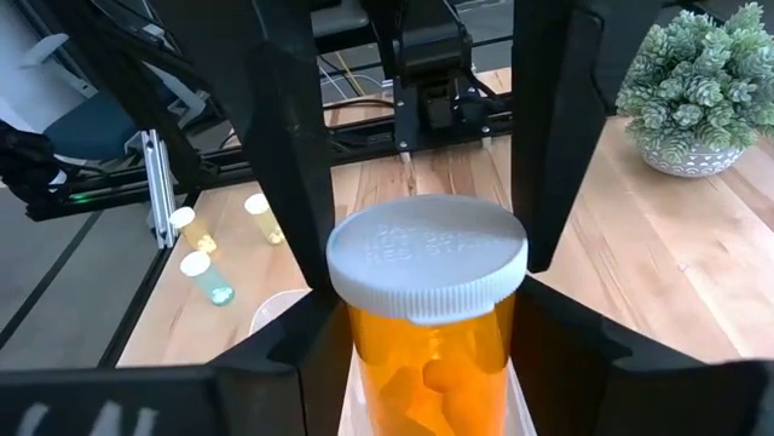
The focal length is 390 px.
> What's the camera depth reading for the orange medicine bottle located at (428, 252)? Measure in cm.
roughly 8.2 cm
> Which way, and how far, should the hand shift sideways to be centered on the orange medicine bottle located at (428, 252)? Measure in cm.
left: 0.4 cm
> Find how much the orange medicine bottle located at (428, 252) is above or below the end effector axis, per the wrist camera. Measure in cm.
up: 2.0 cm
